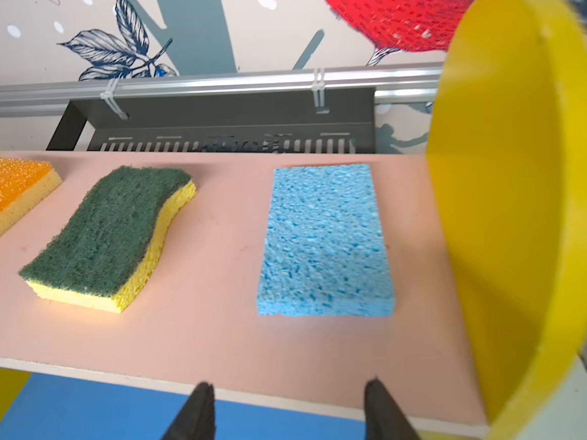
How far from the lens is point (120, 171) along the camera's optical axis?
0.901ft

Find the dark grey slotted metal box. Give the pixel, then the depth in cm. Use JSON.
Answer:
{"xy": [226, 136], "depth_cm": 45.5}

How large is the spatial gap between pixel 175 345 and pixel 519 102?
19.4 cm

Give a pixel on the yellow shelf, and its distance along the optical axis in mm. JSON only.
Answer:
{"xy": [205, 324], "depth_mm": 196}

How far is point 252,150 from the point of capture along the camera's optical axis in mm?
441

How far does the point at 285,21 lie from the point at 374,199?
0.944 ft

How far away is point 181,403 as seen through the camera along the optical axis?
16.85 inches

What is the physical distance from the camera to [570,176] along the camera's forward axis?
0.098 meters

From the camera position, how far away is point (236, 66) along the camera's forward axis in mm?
456

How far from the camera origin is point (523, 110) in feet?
0.410

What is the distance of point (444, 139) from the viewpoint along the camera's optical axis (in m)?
0.233

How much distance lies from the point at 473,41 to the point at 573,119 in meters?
0.101

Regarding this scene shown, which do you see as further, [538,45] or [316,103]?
[316,103]

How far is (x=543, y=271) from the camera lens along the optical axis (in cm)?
11.1

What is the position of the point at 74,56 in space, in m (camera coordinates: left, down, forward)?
(0.316, -0.221, 0.474)

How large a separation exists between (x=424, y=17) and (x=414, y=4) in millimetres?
20

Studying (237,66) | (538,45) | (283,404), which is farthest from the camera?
(237,66)

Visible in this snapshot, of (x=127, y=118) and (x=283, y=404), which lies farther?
(x=127, y=118)

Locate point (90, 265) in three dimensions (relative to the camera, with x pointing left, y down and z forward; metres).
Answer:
(0.123, 0.025, 0.206)
